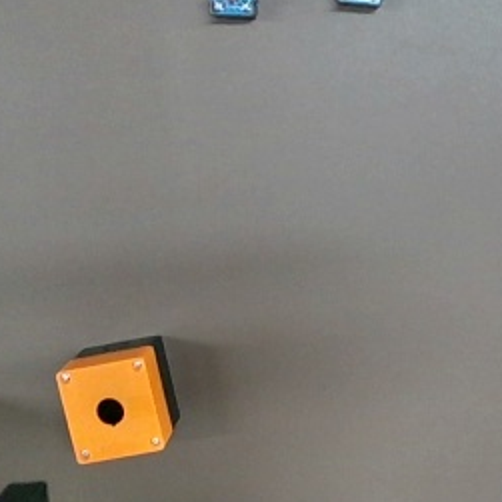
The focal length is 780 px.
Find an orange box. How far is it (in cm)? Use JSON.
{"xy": [117, 387], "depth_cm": 60.0}
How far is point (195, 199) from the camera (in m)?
0.645
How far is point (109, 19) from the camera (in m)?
0.626
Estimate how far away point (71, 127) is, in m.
0.638
